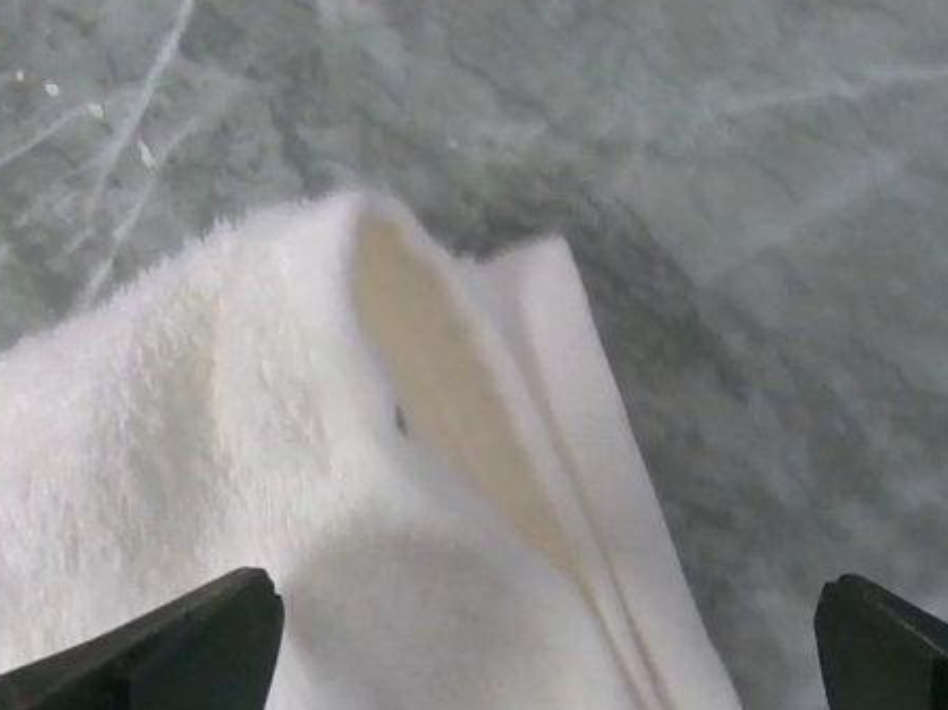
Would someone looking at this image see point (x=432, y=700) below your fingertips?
Yes.

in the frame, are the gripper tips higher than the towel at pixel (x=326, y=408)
No.

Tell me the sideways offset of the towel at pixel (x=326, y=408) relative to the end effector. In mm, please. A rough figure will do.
Relative to the jaws, the side-to-side position of the towel at pixel (x=326, y=408) is 37mm left.

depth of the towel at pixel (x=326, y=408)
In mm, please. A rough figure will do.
Looking through the camera, the towel at pixel (x=326, y=408) is about 152mm away.

